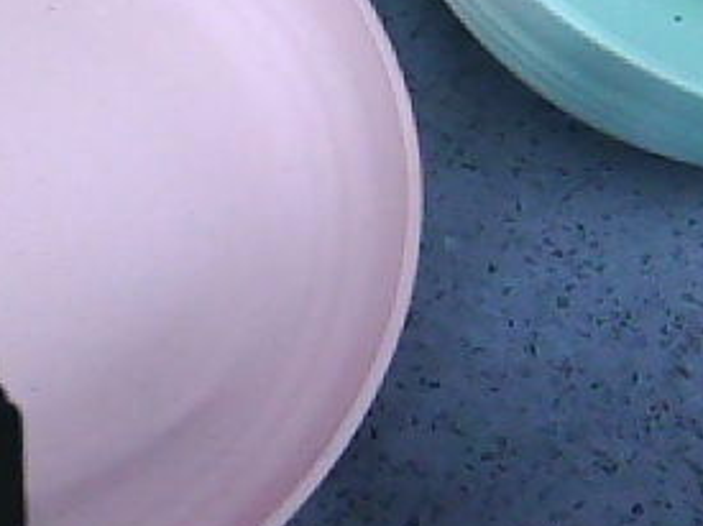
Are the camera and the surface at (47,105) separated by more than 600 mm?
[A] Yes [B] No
B
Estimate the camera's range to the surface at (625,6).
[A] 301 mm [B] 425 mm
A
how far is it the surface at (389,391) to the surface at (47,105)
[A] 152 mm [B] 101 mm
B
